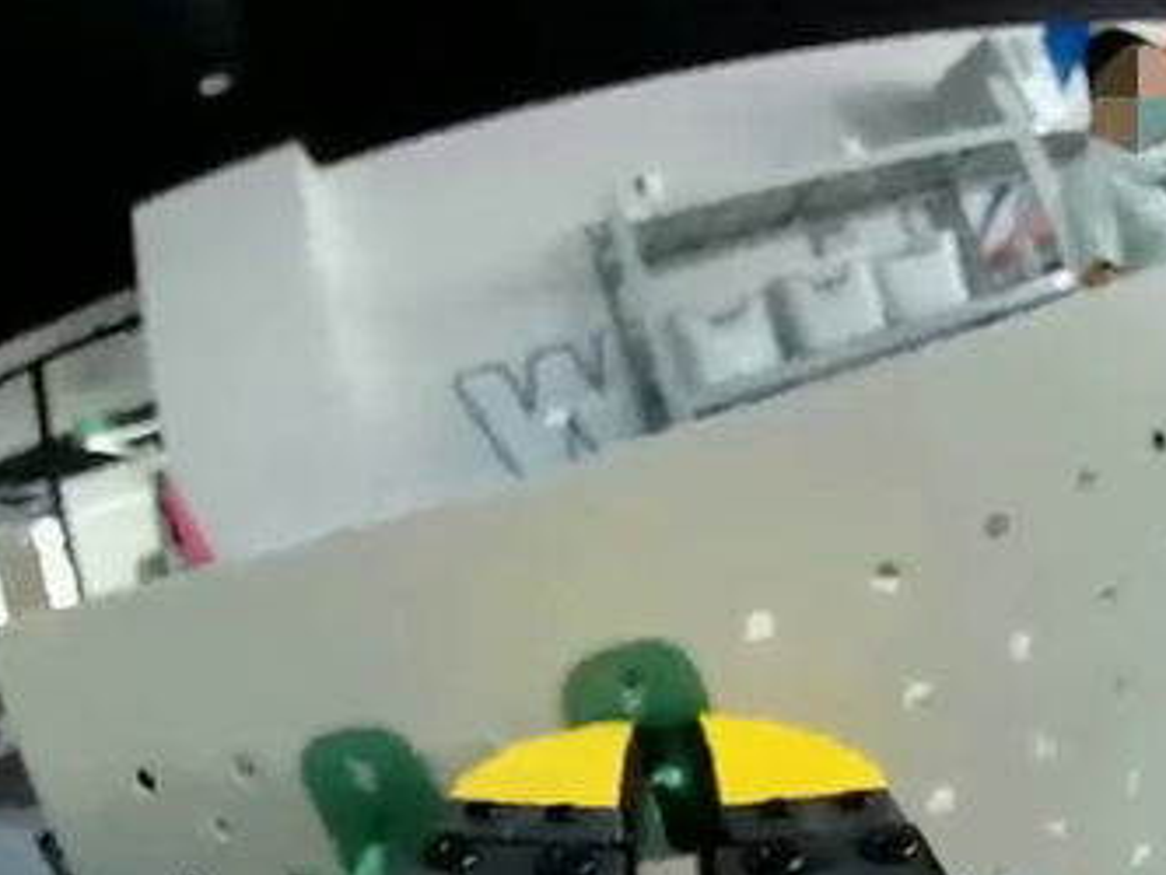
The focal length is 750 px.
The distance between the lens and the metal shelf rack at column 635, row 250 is 2.071 metres.
